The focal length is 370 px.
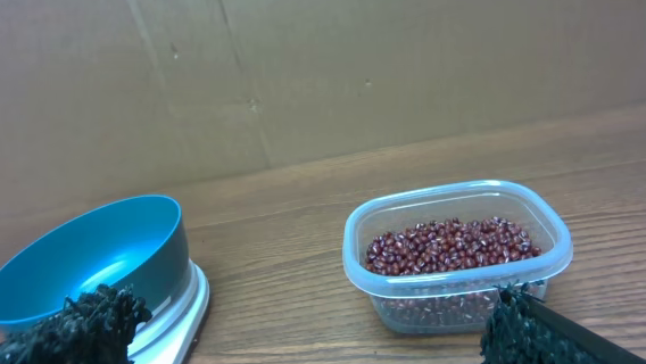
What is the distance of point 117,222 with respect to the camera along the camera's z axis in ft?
1.301

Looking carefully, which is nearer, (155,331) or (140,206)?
(155,331)

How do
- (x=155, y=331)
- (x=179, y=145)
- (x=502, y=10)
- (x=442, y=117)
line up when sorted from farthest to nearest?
(x=179, y=145) → (x=442, y=117) → (x=502, y=10) → (x=155, y=331)

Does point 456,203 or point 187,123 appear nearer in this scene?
point 456,203

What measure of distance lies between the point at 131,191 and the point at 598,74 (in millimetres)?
804

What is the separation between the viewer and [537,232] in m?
0.288

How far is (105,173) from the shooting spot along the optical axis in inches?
26.58

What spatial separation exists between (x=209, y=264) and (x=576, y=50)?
0.583 meters

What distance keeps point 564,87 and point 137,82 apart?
2.204 ft

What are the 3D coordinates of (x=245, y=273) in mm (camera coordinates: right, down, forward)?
(-86, 101, 407)

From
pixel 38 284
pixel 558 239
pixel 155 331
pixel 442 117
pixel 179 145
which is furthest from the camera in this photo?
pixel 179 145

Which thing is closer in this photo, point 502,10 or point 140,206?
point 140,206

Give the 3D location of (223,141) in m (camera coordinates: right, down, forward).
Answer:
(-0.173, -0.070, 0.635)

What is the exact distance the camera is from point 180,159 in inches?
25.80

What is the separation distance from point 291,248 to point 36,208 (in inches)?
23.94

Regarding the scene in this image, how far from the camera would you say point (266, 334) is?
0.325 metres

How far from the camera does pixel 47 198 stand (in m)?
0.707

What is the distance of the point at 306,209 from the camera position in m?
0.497

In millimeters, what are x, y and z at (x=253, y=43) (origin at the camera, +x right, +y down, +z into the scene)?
(-108, -213, 559)

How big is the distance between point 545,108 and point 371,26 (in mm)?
298

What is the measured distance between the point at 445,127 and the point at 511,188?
302 mm

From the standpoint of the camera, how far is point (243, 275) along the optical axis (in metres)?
0.404

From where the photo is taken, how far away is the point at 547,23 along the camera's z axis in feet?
1.691
